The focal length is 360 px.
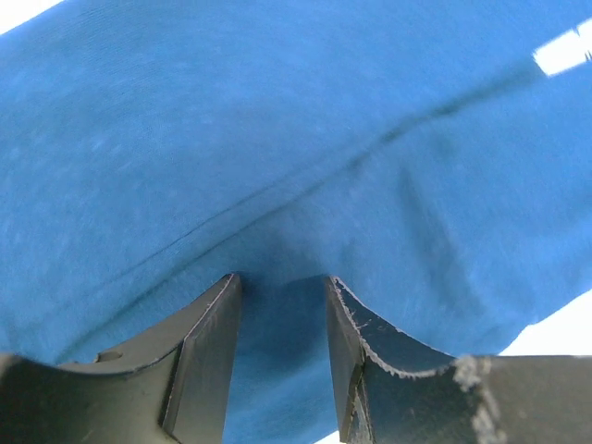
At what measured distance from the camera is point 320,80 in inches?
5.38

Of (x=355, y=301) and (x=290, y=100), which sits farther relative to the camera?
(x=290, y=100)

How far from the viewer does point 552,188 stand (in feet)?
0.517

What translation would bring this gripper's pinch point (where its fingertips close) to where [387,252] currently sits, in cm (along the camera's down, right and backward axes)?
(-1.3, 4.4, -0.4)

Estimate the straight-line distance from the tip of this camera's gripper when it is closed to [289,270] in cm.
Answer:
0.7

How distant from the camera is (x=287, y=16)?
0.130 meters

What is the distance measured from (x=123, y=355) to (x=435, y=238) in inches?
4.93

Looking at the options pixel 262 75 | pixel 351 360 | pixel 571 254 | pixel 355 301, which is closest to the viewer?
pixel 351 360

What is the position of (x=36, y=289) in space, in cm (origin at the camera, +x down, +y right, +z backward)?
(2.4, -9.9, -13.3)

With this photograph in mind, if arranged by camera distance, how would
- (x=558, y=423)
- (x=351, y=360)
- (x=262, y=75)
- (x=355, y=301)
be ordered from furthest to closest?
(x=262, y=75), (x=355, y=301), (x=351, y=360), (x=558, y=423)

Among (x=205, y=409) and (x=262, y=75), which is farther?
(x=262, y=75)

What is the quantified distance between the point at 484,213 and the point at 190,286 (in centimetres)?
12.8

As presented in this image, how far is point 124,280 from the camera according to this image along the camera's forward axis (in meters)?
0.138

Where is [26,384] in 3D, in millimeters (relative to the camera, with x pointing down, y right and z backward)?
(16, -27, -36)

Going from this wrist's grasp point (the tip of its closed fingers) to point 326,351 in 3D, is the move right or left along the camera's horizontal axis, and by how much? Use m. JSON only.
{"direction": "right", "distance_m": 0.019}

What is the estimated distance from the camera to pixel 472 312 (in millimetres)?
161

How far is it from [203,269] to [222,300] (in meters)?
0.034

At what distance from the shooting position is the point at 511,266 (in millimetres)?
161

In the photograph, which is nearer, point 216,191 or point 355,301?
point 355,301

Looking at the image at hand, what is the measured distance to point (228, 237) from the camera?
0.142 meters

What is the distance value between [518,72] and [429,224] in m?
0.072

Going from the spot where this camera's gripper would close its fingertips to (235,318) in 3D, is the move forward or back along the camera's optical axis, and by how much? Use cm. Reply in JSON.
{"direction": "back", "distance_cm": 2.0}

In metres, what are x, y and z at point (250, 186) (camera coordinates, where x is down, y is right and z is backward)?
(-0.015, -0.020, -0.139)

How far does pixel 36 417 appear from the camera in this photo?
1.46 inches

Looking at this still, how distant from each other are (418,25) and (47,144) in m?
0.144

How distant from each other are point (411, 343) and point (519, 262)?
0.110 meters

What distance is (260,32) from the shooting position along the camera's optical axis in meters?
0.131
